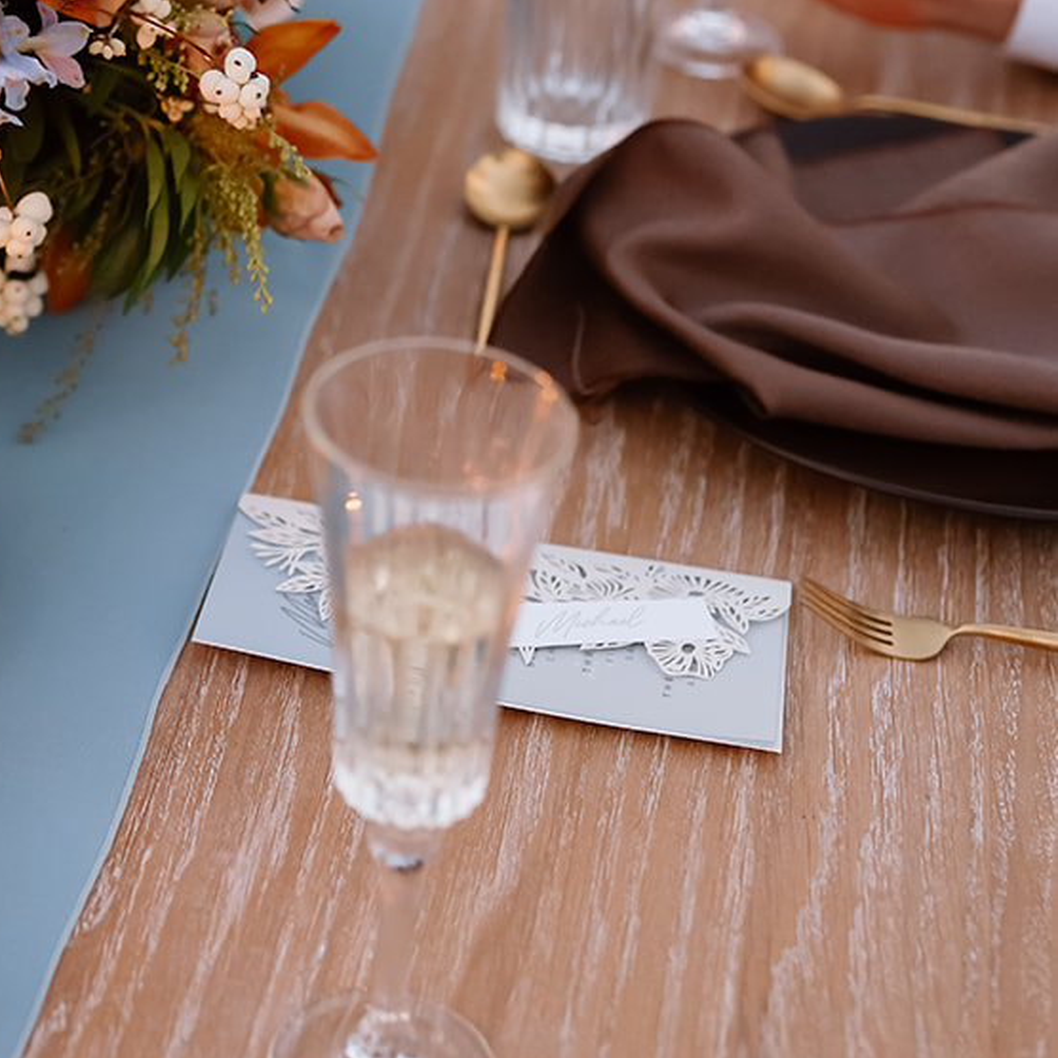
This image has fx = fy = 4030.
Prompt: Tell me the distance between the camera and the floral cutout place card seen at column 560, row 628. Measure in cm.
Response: Maybe 104.9 cm.

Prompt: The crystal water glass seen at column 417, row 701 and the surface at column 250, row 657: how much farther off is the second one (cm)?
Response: by 18.1 cm

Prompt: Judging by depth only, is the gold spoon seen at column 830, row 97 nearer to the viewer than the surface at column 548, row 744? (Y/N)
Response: N.

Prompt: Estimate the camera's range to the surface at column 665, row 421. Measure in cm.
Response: It's roughly 113.5 cm from the lens.

